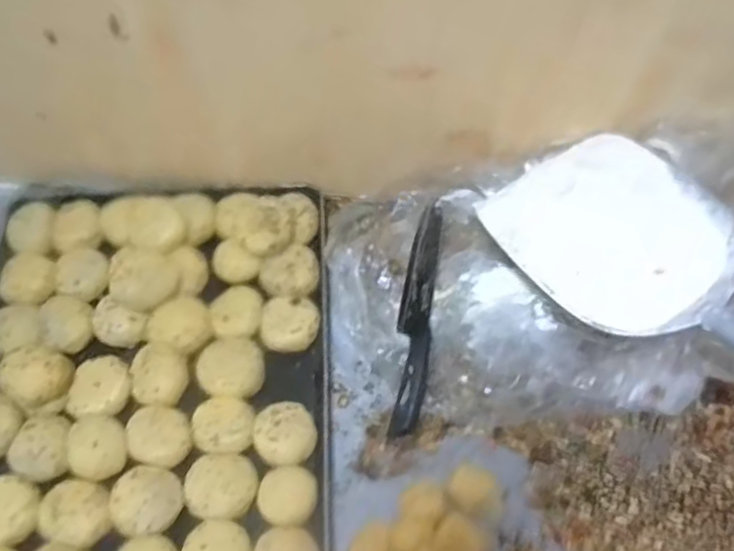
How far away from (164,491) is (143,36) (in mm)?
444

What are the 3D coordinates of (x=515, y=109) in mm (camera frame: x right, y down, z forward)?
(151, -164, 697)

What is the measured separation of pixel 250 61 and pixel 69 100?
0.207 metres

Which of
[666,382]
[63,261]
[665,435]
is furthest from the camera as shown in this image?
[63,261]

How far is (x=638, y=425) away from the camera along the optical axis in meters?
0.681

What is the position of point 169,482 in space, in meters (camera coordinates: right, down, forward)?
(-0.196, 0.206, 0.621)

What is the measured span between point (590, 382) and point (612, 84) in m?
0.288

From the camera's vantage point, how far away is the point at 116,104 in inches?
29.07

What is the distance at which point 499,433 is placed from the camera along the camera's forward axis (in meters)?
0.677

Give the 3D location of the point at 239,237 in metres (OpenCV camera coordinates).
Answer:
(-0.147, -0.039, 0.763)

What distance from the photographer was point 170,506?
24.17 inches

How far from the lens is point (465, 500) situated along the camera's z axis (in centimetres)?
63.2

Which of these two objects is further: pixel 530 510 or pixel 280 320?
pixel 280 320

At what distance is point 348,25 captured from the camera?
653 mm

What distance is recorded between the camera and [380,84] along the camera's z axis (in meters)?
0.700

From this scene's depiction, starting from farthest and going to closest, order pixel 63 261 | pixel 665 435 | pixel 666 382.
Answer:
pixel 63 261
pixel 665 435
pixel 666 382

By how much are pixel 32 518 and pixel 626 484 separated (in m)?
0.596

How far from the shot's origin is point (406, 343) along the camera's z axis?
27.40 inches

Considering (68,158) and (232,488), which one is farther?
(68,158)

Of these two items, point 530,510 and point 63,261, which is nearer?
point 530,510

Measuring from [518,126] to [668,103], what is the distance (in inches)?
5.70

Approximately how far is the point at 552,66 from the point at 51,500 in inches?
25.03

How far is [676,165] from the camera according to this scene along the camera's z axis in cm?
64.5
